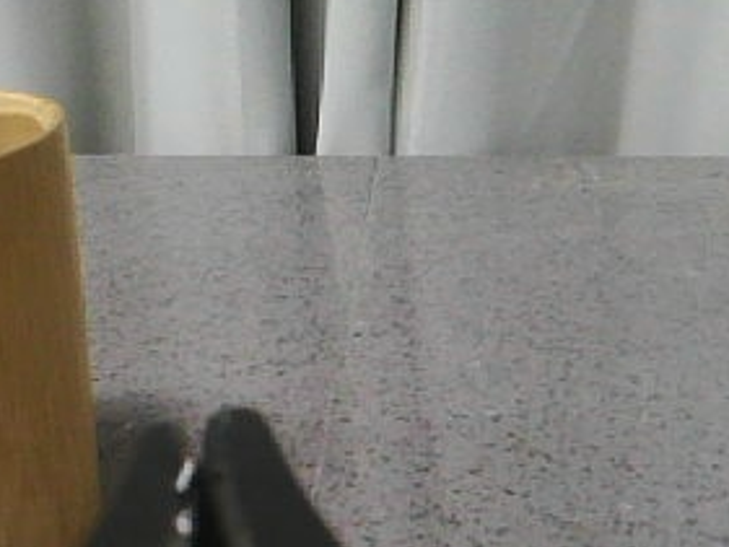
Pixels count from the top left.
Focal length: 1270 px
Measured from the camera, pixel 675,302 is 53 cm away.
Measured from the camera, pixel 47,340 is 34 cm away.
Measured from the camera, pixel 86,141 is 73 cm away.
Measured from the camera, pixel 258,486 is 10 cm away.
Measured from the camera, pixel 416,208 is 62 cm away.
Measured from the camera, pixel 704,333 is 50 cm away.
